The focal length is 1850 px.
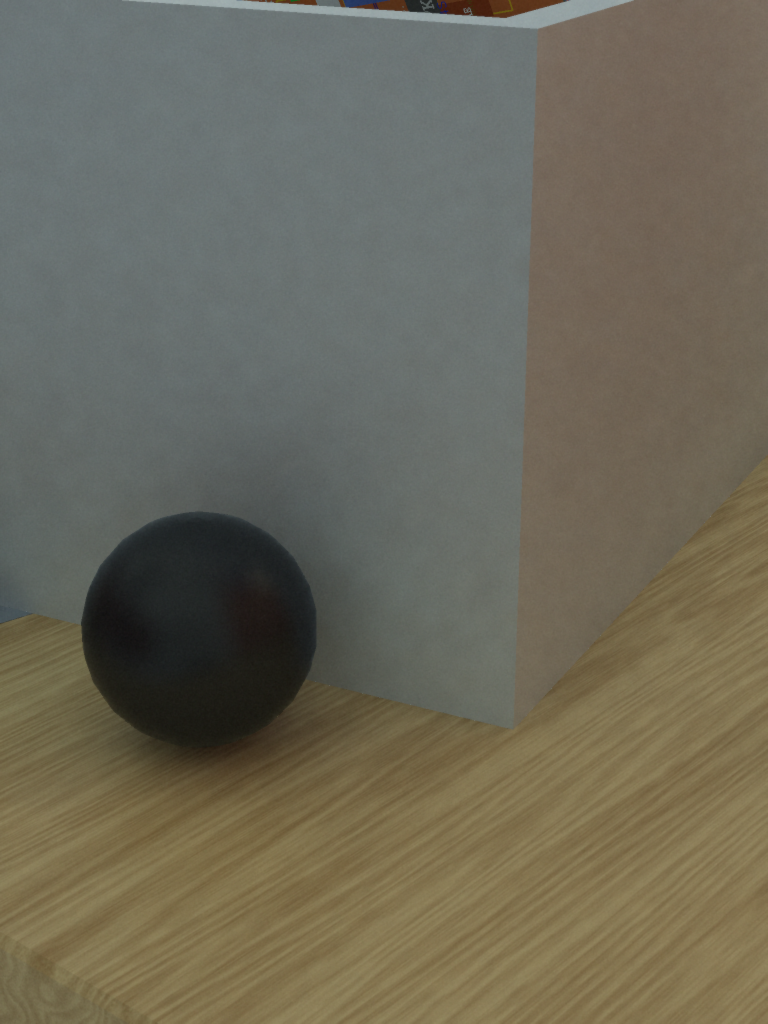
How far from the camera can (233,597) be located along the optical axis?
16.60 inches

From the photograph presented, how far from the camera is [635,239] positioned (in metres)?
0.48

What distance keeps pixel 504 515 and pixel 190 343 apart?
9.2 centimetres

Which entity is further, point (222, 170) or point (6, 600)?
point (6, 600)

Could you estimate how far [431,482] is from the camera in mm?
446

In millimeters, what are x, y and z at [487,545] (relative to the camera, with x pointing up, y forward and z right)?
(-8, 444, 25)

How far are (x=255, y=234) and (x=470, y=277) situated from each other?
0.188 feet

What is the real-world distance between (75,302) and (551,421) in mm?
128

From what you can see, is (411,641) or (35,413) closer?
(411,641)

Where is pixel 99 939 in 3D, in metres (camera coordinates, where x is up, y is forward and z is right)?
(-0.087, 0.376, -0.058)

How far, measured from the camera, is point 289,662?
431mm

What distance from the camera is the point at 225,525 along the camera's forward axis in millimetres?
435

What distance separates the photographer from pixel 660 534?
544 mm

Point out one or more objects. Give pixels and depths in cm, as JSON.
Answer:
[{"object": "ball", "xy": [199, 629], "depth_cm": 41.9}]

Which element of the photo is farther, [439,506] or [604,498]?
[604,498]

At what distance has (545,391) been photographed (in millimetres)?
438

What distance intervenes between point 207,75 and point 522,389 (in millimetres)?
106

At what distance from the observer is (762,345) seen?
24.09 inches
